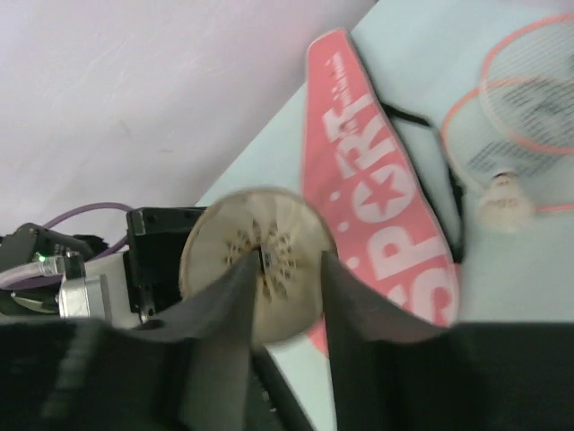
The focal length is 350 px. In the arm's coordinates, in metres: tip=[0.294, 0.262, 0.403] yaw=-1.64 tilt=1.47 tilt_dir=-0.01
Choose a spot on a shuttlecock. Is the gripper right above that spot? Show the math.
Shuttlecock: at (279, 225)
Where the gripper would land: (294, 261)
Offset right in the picture ≈ -0.004 m
Offset up in the picture ≈ 0.016 m
Picture right, in the arm's axes = (cos(yaw), sin(yaw)) = (cos(-1.64), sin(-1.64)) = (-0.069, -0.998)
Picture up, in the arm's axes = (-sin(yaw), cos(yaw)) = (0.998, -0.069)
Move = offset right × picture right + offset up × picture up = -0.004 × (-0.069, -0.998) + 0.016 × (0.998, -0.069) = (0.016, 0.003) m
New position = tip + move = (0.294, 0.262) + (0.016, 0.003) = (0.310, 0.265) m
Length of the move = √(0.016² + 0.003²) = 0.016 m
Lined up (within 0.02 m)? 0.016 < 0.02, so yes
